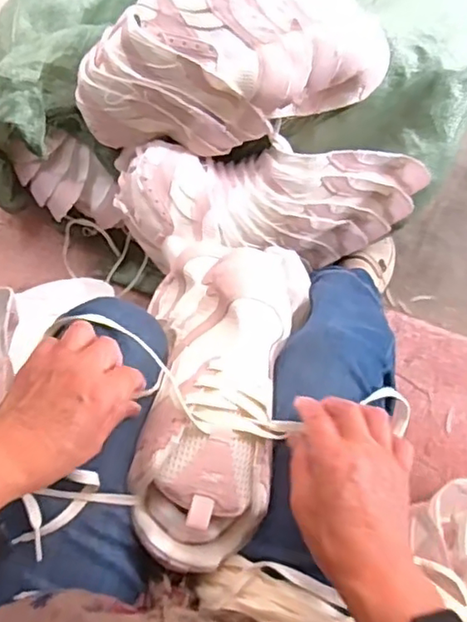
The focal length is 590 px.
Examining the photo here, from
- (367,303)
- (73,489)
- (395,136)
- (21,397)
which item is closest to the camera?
(21,397)

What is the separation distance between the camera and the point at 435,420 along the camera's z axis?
92.4 centimetres

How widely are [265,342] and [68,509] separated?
0.628 ft

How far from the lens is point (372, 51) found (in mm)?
721

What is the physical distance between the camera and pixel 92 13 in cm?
81.0

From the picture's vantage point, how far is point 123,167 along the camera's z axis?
799 mm

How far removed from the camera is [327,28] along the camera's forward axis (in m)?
0.69

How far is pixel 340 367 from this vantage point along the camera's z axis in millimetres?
488

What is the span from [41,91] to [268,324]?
0.50m

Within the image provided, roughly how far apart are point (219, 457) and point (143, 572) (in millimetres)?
112

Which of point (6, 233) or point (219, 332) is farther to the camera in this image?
point (6, 233)

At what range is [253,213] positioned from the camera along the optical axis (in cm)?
75.0

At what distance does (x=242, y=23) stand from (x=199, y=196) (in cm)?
20.6

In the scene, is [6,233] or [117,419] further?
[6,233]

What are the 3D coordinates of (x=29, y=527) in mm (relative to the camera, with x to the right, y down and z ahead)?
(-141, 148, 410)

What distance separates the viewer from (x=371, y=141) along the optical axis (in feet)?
2.68

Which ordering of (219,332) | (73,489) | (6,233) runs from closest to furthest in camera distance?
(73,489) → (219,332) → (6,233)

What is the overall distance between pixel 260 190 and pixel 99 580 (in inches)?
18.95

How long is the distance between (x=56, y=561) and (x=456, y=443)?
68.4cm

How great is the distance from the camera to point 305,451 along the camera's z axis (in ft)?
1.37

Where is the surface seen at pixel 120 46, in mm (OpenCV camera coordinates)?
(-137, -323, 696)

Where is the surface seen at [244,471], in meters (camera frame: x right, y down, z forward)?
(0.008, 0.117, 0.442)

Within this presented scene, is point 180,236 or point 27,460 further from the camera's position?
point 180,236
